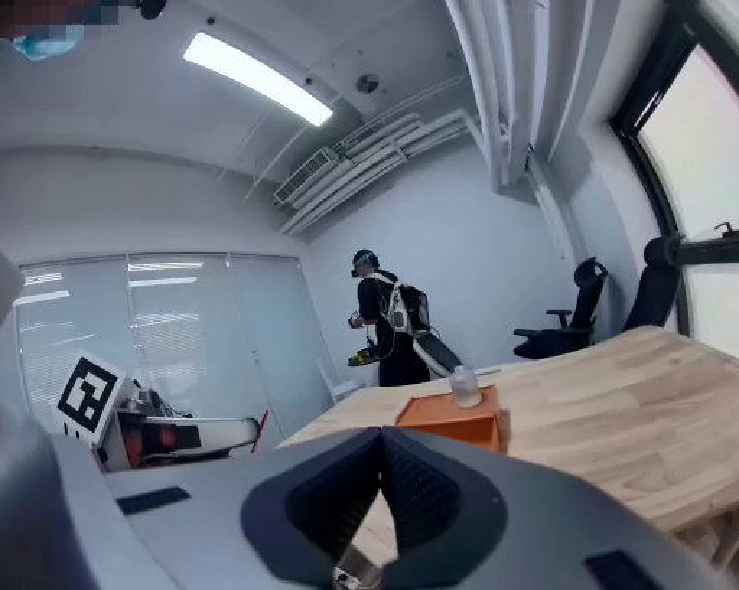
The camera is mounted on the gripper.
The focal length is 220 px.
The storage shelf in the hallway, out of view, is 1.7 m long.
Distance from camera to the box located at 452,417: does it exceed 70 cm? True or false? False.
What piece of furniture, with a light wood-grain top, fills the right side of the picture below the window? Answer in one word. Table
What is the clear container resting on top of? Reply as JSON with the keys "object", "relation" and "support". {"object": "clear container", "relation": "on", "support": "orange box"}
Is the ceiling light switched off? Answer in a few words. No, it is lit.
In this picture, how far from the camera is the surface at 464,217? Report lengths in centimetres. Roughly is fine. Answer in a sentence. From the look of it, the surface at 464,217 is 217 cm from the camera.
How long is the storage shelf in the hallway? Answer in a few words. 1.7 m long
